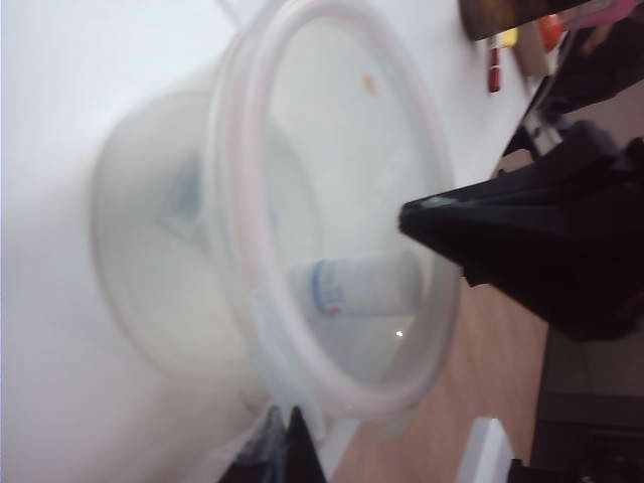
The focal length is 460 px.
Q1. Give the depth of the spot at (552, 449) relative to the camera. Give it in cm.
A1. Roughly 321.8 centimeters from the viewpoint.

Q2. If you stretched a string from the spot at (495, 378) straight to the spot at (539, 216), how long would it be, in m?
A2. Somewhere around 2.950 meters.

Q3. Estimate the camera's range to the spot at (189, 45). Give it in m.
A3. Its depth is about 0.210 meters.

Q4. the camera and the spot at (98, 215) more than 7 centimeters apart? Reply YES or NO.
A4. YES

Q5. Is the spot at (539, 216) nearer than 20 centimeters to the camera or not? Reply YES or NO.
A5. YES

